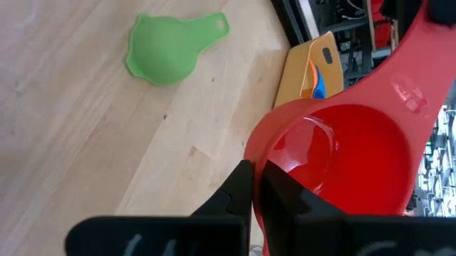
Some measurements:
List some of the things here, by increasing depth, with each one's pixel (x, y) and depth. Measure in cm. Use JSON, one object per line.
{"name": "green spoon rest", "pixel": [164, 50], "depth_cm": 18.4}
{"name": "yellow cardboard box", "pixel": [297, 76], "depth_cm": 39.1}

